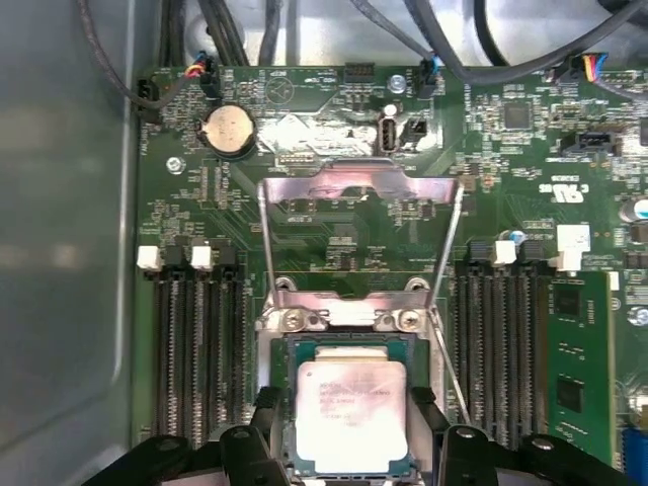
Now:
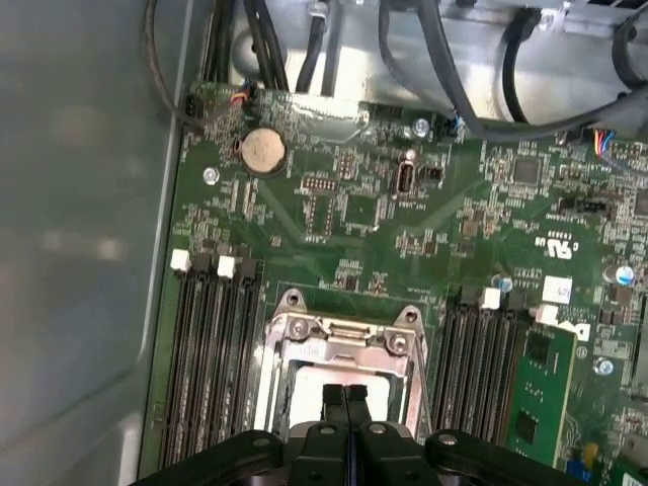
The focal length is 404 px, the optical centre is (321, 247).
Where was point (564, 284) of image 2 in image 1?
[580, 230]
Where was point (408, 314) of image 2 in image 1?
[414, 287]
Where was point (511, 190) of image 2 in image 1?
[505, 138]
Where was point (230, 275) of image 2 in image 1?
[208, 268]
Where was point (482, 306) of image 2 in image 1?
[496, 262]
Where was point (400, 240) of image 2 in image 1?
[393, 207]
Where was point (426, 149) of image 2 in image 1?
[406, 105]
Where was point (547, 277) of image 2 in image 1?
[559, 227]
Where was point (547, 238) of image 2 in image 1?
[552, 183]
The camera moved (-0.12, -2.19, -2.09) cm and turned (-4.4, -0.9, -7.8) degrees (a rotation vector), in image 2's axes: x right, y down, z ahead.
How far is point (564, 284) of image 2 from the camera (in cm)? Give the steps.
Match in image 1: (580, 230)
Lens distortion: small
With the camera's turn undone = (580, 230) rotated by (4.4, 0.9, 7.8) degrees = (592, 235)
Parallax in y = 235 - 284 = -49 px
Pixels from centre = 235 - 247 = -12 px
Depth = (focal length * move down - pixels from centre * move ahead) / parallax = (404 * (-2.19) - (-12) * (-2.09)) / (-49) = (-884.76 - 25.08) / (-49) = -909.84 / (-49) = 18.6 cm
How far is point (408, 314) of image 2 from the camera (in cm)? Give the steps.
Match in image 1: (414, 287)
Lens distortion: small
With the camera's turn undone = (414, 287) rotated by (4.4, 0.9, 7.8) degrees = (416, 269)
Parallax in y = 269 - 314 = -45 px
Pixels from centre = 269 - 247 = 22 px
Depth = (focal length * move down - pixels from centre * move ahead) / parallax = (404 * (-2.19) - 22 * (-2.09)) / (-45) = (-884.76 - (-45.98)) / (-45) = -838.78 / (-45) = 18.6 cm
